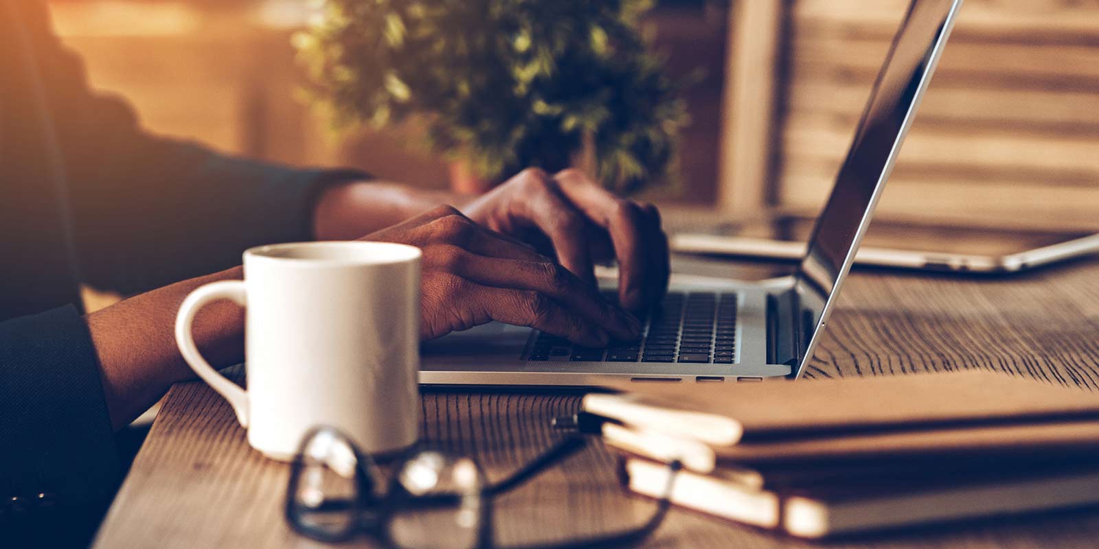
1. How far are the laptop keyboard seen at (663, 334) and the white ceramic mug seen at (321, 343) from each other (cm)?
I get 30.2 cm.
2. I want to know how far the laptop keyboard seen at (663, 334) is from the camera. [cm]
94.1 cm.
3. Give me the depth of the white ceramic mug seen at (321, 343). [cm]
70.0 cm from the camera.
